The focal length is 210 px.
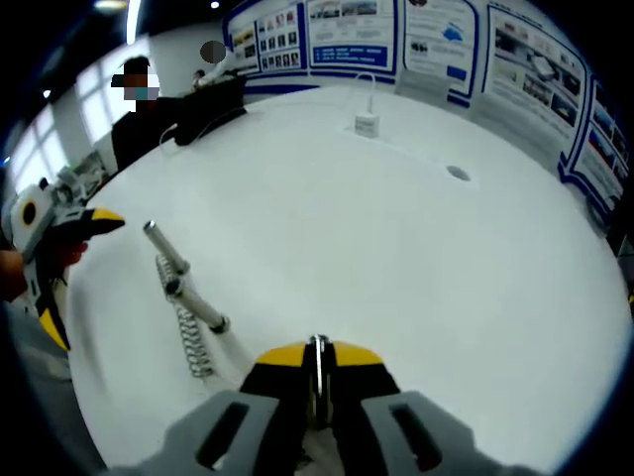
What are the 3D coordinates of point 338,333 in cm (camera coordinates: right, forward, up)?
(1.2, 12.5, -5.7)

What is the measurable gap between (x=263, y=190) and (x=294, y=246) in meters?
0.093

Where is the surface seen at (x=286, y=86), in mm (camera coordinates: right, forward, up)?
(-501, 2416, 2365)

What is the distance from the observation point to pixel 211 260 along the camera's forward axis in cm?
16.5

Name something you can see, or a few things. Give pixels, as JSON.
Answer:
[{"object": "slim silver metal pin", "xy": [317, 358]}]

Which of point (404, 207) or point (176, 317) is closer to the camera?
point (176, 317)

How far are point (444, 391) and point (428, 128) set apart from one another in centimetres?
50.3

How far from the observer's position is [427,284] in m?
0.144

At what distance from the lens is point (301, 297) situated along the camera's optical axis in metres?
0.143

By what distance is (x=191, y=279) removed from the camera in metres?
0.153

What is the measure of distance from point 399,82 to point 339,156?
1743mm

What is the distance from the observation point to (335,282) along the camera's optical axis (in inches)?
5.90

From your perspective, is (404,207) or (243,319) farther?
(404,207)

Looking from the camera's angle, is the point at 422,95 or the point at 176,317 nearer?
the point at 176,317

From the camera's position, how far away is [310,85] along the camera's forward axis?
217.2 cm

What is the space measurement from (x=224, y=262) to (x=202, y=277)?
2.4 centimetres

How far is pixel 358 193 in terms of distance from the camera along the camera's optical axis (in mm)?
215

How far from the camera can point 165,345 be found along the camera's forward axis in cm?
11.4
